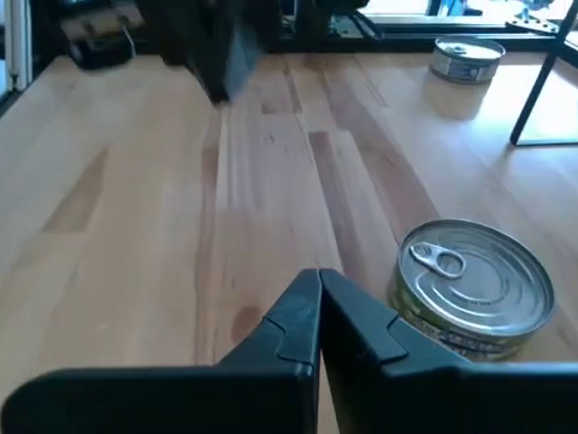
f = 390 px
Query: Let me know the depth of the point at x=99, y=253.
1. 178 millimeters
2. 266 millimeters
3. 596 millimeters
4. 398 millimeters
Result: 2. 266 millimeters
Query: In terms of distance to the camera, which is greater: the point at x=342, y=136 or the point at x=241, y=347?
1. the point at x=342, y=136
2. the point at x=241, y=347
Result: 1. the point at x=342, y=136
Query: How far does the camera sit from the point at x=260, y=283?
1. 382 millimeters
2. 166 millimeters
3. 252 millimeters
4. 110 millimeters
Result: 3. 252 millimeters
Query: What's the front-to-back distance from the point at x=217, y=36 to the point at x=330, y=58, relative to the camera?
1. 1766 millimeters
2. 810 millimeters
3. 372 millimeters
Result: 3. 372 millimeters
Query: What depth would a depth sensor at the camera report for the point at x=549, y=288?
1. 100 millimeters
2. 465 millimeters
3. 215 millimeters
4. 1006 millimeters
Result: 3. 215 millimeters
